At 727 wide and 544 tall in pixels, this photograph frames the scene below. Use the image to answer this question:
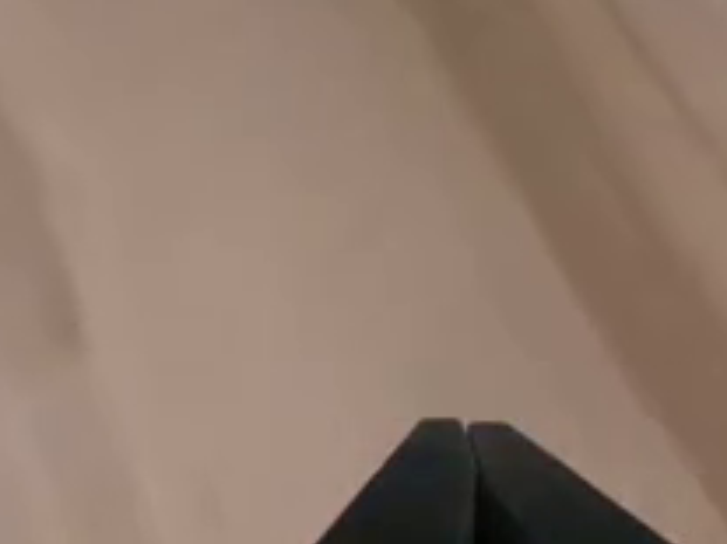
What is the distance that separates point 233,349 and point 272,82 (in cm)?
7.9

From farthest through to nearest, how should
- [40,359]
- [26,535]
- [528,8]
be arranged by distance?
[528,8] > [40,359] > [26,535]

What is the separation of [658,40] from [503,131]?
5.1 centimetres

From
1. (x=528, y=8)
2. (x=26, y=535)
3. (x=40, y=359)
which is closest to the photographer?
(x=26, y=535)

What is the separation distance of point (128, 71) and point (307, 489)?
130 mm

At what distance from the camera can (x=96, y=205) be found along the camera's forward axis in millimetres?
290

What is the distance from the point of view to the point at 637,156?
286 millimetres

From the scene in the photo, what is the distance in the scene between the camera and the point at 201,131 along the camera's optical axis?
0.299 metres

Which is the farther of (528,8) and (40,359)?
(528,8)

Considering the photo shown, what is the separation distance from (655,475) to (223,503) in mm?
94

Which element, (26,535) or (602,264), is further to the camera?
(602,264)

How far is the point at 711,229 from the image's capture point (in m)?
0.274

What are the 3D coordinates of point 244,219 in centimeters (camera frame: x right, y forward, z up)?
(-3.0, 28.4, 1.3)

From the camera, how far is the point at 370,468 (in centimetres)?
25.1

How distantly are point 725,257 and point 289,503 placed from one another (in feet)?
0.386

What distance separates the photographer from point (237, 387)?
0.861 ft

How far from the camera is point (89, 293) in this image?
27.7cm

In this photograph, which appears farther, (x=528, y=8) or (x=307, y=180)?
(x=528, y=8)

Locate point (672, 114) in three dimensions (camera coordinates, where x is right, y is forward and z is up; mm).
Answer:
(80, 291, 41)

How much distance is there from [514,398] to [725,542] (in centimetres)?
5.4

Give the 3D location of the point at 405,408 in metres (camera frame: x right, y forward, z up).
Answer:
(0.010, 0.257, -0.031)

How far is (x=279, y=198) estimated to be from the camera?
11.31 inches

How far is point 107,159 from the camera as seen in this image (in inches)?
11.68
